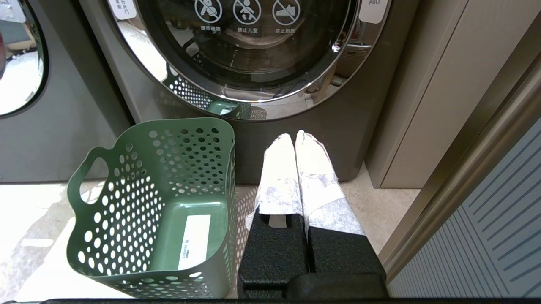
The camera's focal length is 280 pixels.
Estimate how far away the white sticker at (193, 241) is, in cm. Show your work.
Actual span: about 7.2 cm
Edge pixels: (182, 240), (207, 244)
Span in the image = sqrt((207 - 182)^2 + (244 - 240)^2) = 25 px
Depth = focal length * actual span / span in the image = 280 * 7.2 / 25 = 80.6 cm
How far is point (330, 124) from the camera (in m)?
0.726
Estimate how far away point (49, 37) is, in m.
0.583
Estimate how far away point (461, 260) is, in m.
0.365
